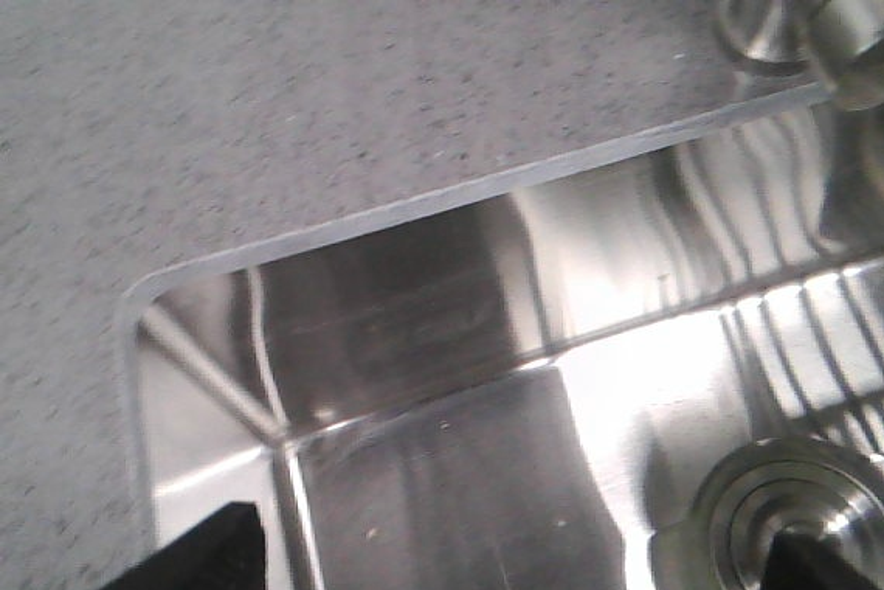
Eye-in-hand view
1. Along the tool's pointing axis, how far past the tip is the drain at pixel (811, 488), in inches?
12.5 in
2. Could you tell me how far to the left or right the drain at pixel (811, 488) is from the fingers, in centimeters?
21.7 cm to the right
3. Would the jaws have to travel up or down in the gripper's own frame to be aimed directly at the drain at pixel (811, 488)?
down
